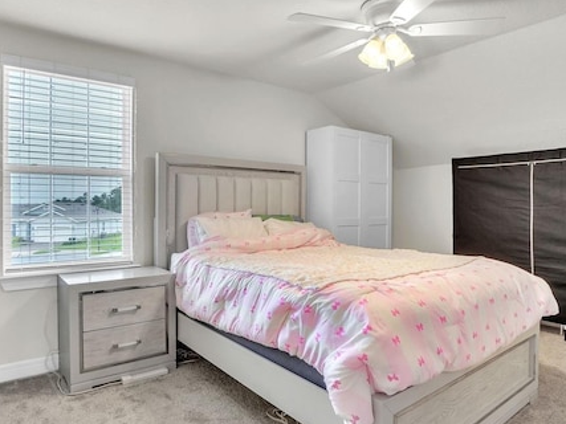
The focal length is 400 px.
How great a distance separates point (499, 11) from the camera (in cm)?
264

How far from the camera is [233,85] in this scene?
3.81 metres

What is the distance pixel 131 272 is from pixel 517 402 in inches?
99.4

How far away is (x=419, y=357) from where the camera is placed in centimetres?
157

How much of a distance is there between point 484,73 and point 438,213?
6.00 feet

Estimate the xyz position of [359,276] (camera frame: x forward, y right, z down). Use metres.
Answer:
(2.00, 0.37, 0.32)

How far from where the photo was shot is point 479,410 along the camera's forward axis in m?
1.98

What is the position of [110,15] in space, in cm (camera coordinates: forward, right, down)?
(251, -111, -127)

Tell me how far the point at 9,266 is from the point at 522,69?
160 inches

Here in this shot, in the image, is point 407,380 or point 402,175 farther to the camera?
point 402,175

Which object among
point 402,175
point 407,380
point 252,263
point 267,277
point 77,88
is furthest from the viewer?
point 402,175

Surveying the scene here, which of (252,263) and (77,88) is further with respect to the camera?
(77,88)

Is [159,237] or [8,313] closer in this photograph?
[8,313]

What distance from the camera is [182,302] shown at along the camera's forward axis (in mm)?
2763

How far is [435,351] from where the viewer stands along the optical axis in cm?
164

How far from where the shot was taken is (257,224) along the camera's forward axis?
3384mm

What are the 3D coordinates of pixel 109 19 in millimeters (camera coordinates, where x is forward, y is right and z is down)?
(2565, -1147, -1269)

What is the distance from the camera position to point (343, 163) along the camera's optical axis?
4.25m

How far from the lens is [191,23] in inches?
105

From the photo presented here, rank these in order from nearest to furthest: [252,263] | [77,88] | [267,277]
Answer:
[267,277]
[252,263]
[77,88]

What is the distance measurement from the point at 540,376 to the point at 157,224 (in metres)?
2.94

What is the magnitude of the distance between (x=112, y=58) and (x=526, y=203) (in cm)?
399

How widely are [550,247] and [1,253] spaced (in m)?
4.58
